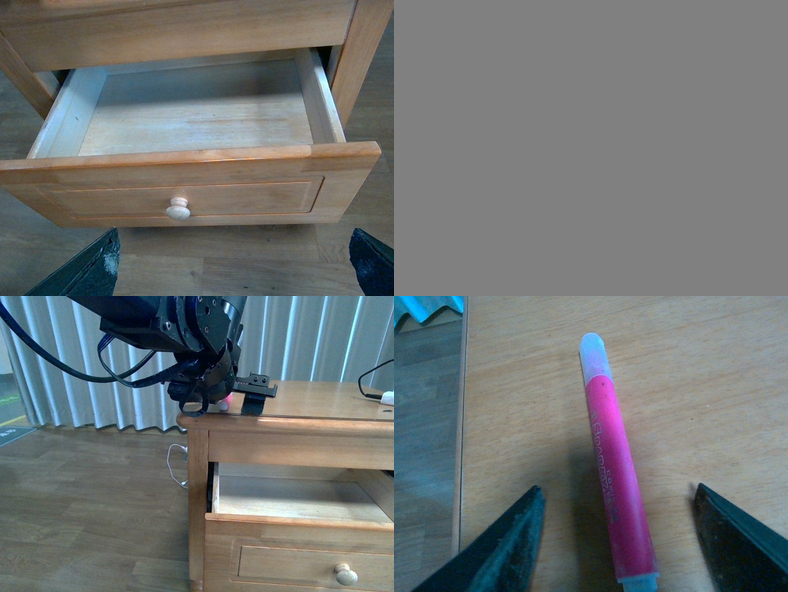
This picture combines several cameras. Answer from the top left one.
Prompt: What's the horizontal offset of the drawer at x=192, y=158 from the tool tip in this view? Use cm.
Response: 2.1 centimeters left.

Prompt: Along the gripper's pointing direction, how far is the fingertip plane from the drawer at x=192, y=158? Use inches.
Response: Approximately 5.6 inches.

